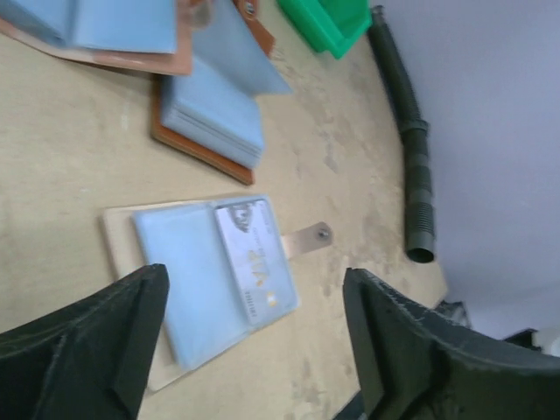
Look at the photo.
[request] what is distance of point (94, 69) to the camera
I need it in inches. Return JSON.
[reply] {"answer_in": 9.3}
[request] Need depth of point (51, 270) from the camera. I need it in inches. Return JSON.
[reply] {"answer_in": 7.2}
[request] Is it point (353, 152) or point (232, 199) that's closer to the camera? Return JSON.
[reply] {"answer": "point (232, 199)"}
